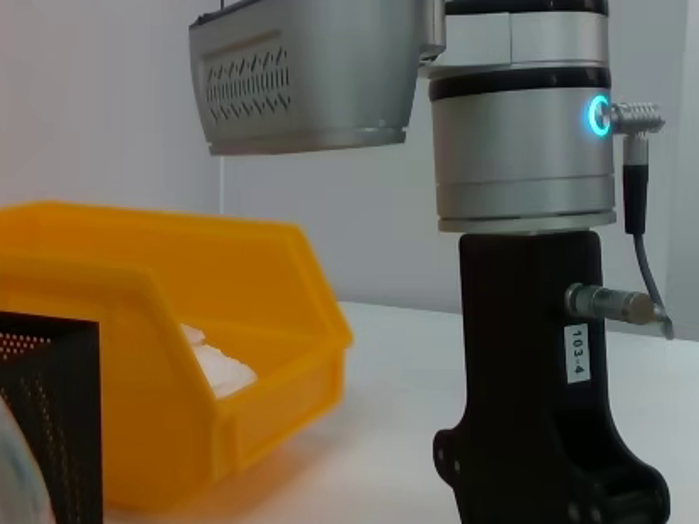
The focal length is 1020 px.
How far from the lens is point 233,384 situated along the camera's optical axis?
52.3 cm

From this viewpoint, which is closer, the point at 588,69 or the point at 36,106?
the point at 588,69

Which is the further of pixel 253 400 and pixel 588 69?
pixel 253 400

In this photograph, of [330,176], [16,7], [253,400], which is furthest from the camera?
[330,176]

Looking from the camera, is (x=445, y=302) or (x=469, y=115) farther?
(x=445, y=302)

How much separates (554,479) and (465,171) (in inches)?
3.64

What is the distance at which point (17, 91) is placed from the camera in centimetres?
68.2

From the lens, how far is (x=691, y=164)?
239.7 centimetres

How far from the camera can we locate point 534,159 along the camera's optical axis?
0.288 m

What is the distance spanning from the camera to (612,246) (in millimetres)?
825

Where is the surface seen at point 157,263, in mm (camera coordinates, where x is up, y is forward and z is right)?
(-1, 590, -110)

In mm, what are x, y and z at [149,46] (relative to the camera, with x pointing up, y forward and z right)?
(172, 815, -159)

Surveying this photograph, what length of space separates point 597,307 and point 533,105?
0.060 metres

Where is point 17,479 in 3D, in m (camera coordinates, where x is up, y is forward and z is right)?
(-0.042, 0.205, -0.064)

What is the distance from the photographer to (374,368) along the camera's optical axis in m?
0.710

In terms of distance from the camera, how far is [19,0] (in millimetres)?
677

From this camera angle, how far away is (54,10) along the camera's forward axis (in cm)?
70.8

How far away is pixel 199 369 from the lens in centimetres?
44.5

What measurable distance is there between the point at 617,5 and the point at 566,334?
1.860 ft

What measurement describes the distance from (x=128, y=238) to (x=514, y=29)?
1.179ft

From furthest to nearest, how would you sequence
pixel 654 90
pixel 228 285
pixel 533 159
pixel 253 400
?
1. pixel 654 90
2. pixel 228 285
3. pixel 253 400
4. pixel 533 159

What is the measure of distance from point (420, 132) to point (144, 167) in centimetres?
23.0

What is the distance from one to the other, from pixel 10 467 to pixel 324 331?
1.169 feet
